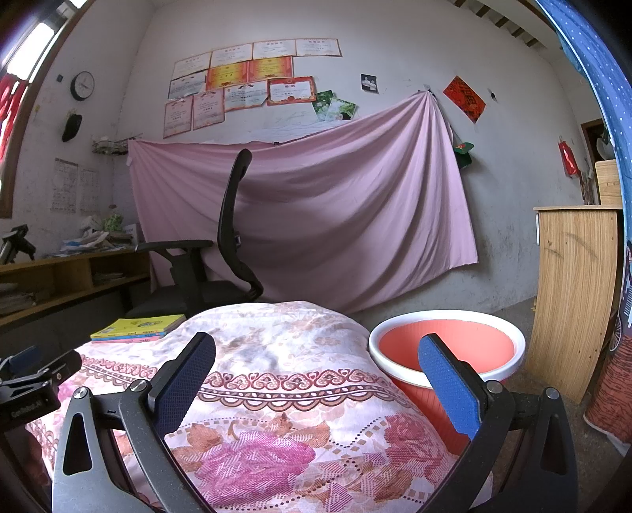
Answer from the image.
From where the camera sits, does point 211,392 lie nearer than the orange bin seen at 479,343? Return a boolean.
true
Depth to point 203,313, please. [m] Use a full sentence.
The camera is separated from point 203,313 by 0.477 metres.
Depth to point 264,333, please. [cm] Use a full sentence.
The camera is separated from point 264,333 by 39.6 centimetres.
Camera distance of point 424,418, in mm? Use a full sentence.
Relative to the camera, point 424,418 sits at a depth of 171 millimetres.
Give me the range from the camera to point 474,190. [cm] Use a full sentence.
In this image, the depth of point 474,190 is roughly 129.1 centimetres.
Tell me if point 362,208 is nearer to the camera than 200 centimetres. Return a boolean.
true
